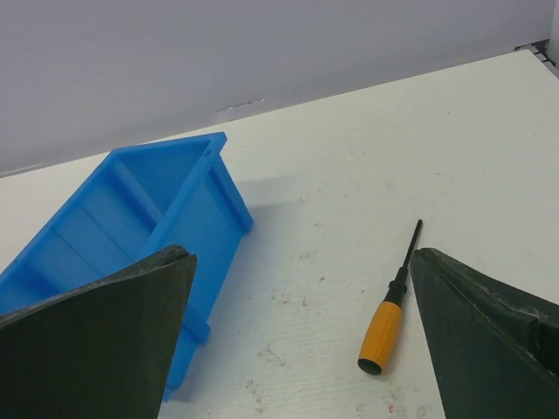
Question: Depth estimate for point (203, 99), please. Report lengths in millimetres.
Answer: 670 millimetres

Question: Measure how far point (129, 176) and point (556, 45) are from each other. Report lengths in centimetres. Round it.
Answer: 61 centimetres

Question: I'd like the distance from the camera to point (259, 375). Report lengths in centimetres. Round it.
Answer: 31 centimetres

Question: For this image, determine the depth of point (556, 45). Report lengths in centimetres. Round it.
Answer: 51 centimetres

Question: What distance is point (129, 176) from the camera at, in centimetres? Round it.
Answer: 46 centimetres

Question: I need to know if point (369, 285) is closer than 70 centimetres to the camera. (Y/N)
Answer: Y

